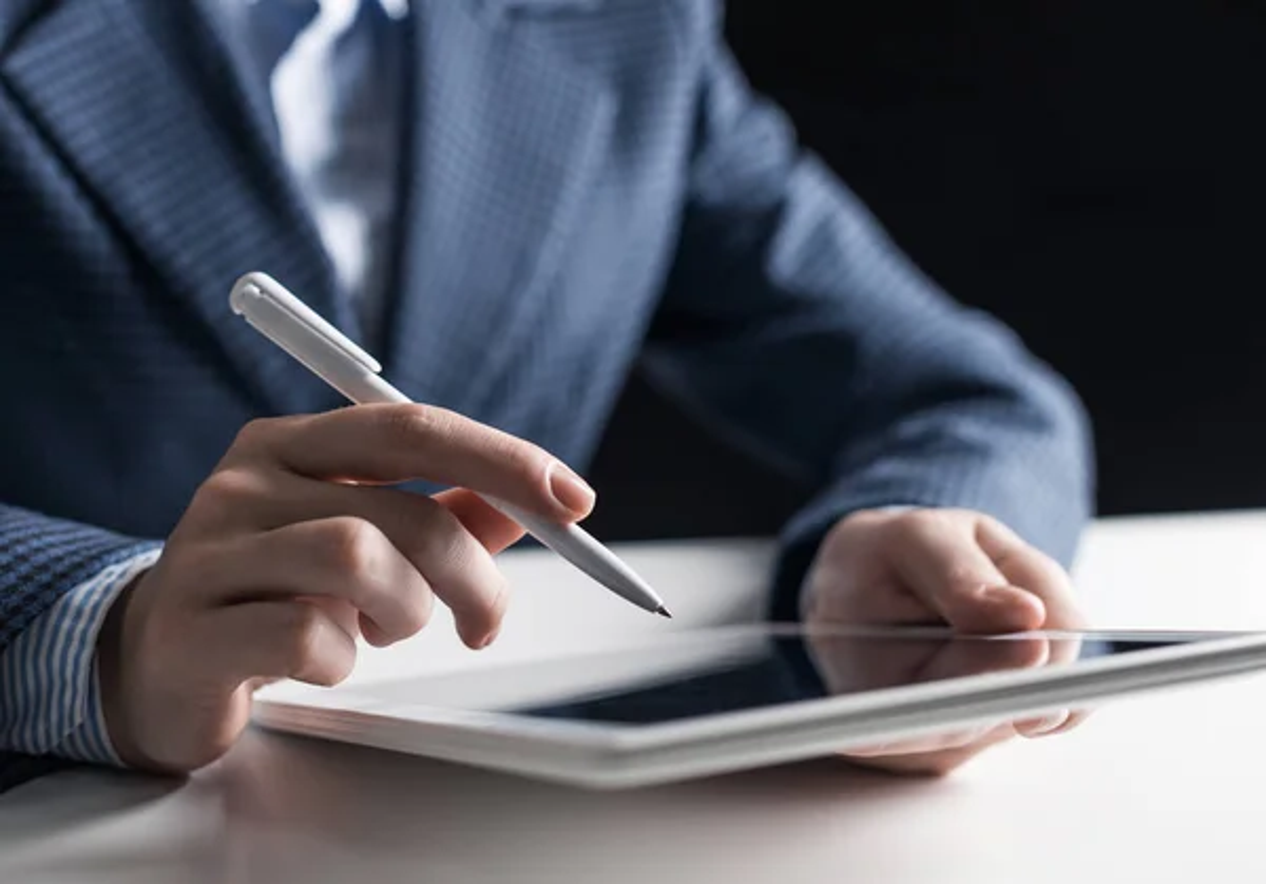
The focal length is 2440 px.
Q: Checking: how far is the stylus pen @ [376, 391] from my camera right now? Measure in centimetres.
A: Its depth is about 60 cm.
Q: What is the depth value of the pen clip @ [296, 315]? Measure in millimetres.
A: I'd say 599 mm.
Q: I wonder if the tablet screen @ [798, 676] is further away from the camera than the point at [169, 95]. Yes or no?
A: No
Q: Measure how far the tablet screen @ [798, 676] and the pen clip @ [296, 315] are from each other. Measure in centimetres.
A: Somewhere around 15 cm.
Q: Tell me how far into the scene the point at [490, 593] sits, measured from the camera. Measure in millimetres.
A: I'd estimate 570 mm.
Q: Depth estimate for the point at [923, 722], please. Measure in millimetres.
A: Somewhere near 483 mm.
